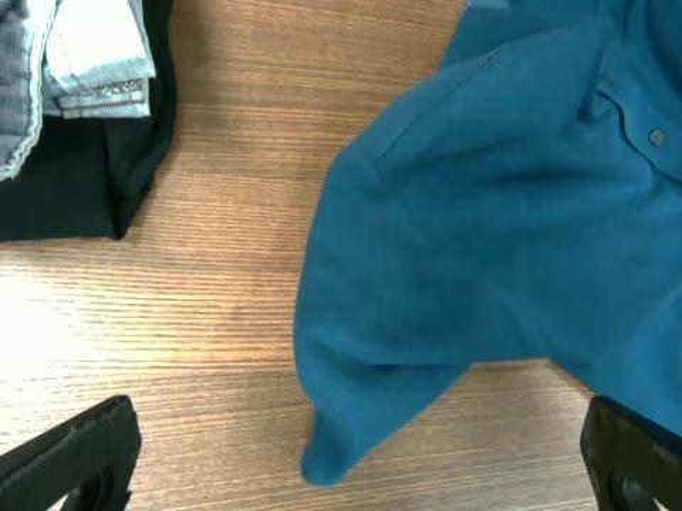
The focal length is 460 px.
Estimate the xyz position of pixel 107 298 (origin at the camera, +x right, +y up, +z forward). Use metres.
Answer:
(-0.110, -0.021, 0.223)

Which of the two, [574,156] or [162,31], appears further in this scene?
[574,156]

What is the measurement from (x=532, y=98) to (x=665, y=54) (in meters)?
0.11

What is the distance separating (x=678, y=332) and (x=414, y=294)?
173 millimetres

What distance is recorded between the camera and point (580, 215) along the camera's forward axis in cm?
26.5

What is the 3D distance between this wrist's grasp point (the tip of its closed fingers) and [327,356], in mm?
132

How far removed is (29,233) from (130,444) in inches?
5.79

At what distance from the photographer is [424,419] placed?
0.25 m

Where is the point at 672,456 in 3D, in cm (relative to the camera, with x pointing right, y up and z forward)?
(5.0, -3.0, 6.6)

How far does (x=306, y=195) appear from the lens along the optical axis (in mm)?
256

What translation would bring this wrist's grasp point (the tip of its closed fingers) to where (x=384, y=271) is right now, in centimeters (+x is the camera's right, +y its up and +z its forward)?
(1.9, 2.6, 14.2)

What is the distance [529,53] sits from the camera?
237 mm

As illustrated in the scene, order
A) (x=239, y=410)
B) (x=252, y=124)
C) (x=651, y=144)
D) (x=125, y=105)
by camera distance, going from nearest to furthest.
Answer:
(x=125, y=105), (x=239, y=410), (x=252, y=124), (x=651, y=144)

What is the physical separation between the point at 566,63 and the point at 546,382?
18.5 cm

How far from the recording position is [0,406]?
205mm

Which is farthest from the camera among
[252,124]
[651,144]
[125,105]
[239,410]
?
[651,144]

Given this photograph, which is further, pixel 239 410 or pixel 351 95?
pixel 351 95

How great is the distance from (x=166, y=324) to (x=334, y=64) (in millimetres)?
174

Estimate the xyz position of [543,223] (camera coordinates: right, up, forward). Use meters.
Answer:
(0.117, 0.018, 0.260)

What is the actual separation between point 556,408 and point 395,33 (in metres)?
0.25

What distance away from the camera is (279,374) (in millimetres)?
235

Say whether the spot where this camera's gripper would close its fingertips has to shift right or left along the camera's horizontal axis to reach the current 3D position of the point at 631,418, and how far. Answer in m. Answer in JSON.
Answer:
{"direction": "right", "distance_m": 0.048}

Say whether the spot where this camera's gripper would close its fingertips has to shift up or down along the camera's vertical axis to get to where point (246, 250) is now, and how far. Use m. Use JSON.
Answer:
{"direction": "up", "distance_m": 0.037}

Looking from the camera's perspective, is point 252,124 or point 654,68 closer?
point 252,124

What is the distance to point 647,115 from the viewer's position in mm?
281

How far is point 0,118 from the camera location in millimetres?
165

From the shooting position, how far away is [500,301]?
0.25m
